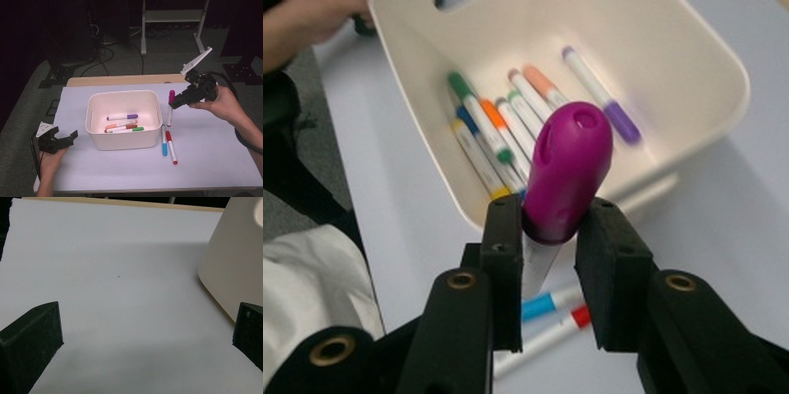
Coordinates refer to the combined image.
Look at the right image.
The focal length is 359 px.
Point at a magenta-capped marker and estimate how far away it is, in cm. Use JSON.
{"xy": [566, 174], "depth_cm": 7.9}
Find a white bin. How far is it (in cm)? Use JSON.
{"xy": [709, 115], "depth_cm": 26.2}
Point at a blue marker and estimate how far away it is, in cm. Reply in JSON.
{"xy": [545, 304], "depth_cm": 30.4}
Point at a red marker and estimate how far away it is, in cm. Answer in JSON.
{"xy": [553, 334], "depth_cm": 29.5}
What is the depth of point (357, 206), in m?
0.391
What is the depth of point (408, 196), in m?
0.382
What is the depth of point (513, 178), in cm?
34.5
